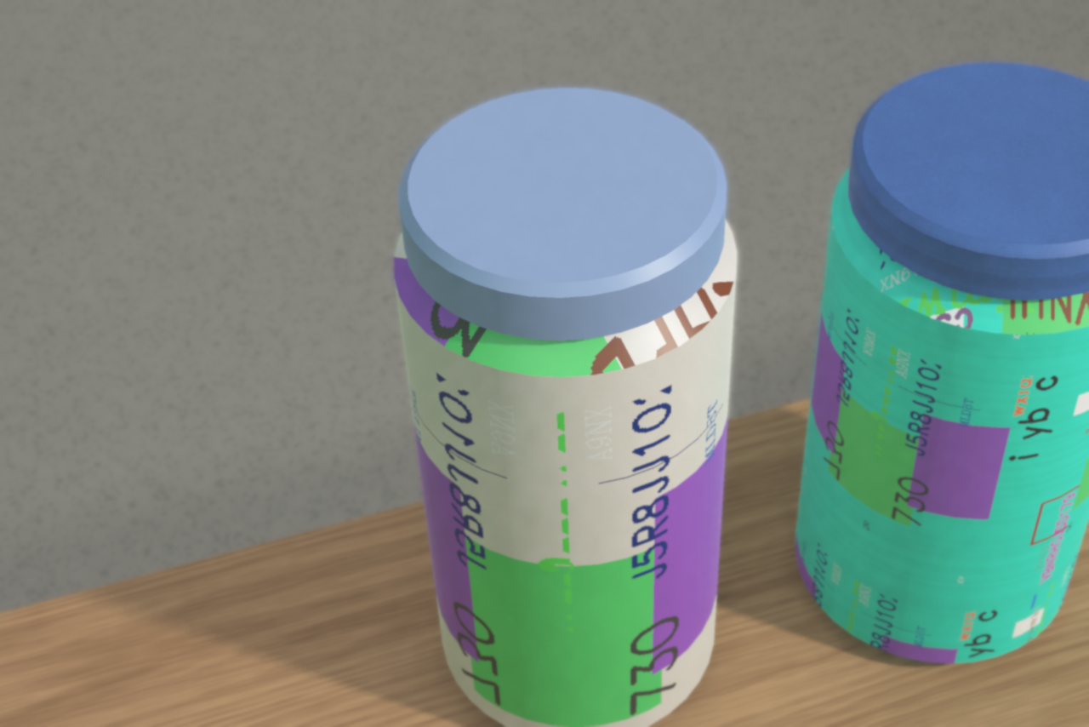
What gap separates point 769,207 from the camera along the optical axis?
6.482ft

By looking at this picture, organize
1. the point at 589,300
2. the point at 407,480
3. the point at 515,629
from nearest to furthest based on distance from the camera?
the point at 589,300
the point at 515,629
the point at 407,480

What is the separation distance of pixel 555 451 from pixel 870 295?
0.254 ft

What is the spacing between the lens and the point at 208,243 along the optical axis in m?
1.97

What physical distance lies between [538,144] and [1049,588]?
0.582ft

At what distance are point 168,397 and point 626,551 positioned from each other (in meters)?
1.49

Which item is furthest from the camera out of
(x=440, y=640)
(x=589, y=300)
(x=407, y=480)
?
(x=407, y=480)

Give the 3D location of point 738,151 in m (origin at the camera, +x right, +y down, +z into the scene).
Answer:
(0.239, -0.261, 2.053)

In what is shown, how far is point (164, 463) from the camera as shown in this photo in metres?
1.72

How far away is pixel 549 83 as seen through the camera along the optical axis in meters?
2.17

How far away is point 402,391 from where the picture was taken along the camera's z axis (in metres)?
1.78

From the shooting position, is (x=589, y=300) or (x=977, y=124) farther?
(x=977, y=124)

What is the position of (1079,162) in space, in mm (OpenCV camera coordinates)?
(112, -42, 347)

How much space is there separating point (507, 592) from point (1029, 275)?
132mm

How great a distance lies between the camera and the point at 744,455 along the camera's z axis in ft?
1.58

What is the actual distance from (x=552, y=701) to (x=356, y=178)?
1690 millimetres

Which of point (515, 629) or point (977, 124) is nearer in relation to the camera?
point (977, 124)

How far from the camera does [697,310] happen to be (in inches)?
12.88

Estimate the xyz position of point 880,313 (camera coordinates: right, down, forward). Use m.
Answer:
(0.072, -0.011, 0.355)

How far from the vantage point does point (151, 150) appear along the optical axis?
2098 mm

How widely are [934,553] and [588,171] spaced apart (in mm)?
133

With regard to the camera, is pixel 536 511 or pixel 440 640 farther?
pixel 440 640

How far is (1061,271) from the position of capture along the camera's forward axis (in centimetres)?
33.2
